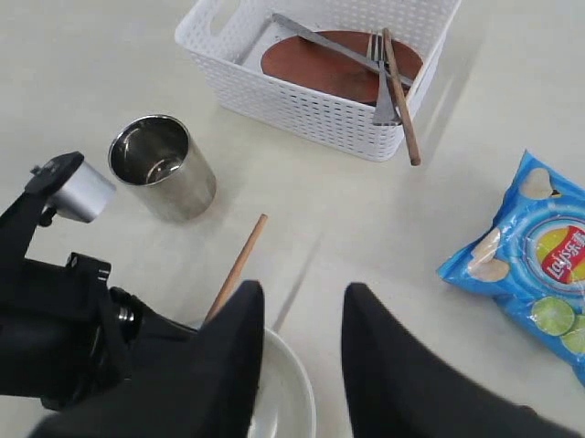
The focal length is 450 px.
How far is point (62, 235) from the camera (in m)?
0.428
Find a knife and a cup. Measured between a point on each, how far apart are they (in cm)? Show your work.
Knife: pixel (299, 29), depth ~ 46.8 cm
Cup: pixel (155, 157), depth ~ 39.7 cm
Offset in the image plane ~ 18.8 cm
Depth offset = 46.8 - 39.7 = 7.1 cm
Distance = sqrt(offset in the image plane**2 + depth offset**2) = sqrt(18.8**2 + 7.1**2) = 20.1 cm
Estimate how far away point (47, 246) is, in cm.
42.5
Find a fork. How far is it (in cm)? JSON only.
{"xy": [385, 114], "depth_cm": 30.8}
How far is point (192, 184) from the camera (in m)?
0.369
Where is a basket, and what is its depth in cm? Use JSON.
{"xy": [335, 122], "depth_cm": 37.7}
